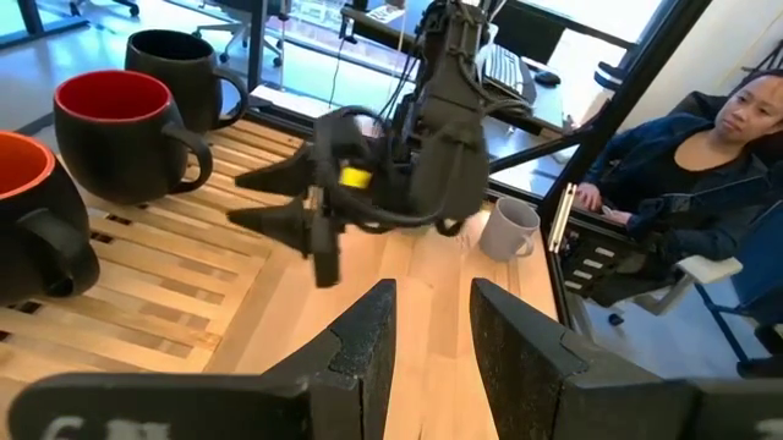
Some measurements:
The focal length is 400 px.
**Question:** how far left-right is the round black ceramic mug near (50, 268) relative to the hand
Reply in plain English.
**Answer:** The left/right displacement of the round black ceramic mug near (50, 268) relative to the tool tip is 25.2 centimeters to the left.

**Question:** Does the end effector need a leftward or rightward shift to align with the handle near (66, 243)? Reply in plain English.
**Answer:** To reach the handle near (66, 243), the hand has to go left.

**Question:** how much further does the gripper need to advance to be level with the handle near (66, 243)
Reply in plain English.
**Answer:** Counting only the direction the gripper points, the handle near (66, 243) is ahead of the jaw tips by 14.3 centimeters.

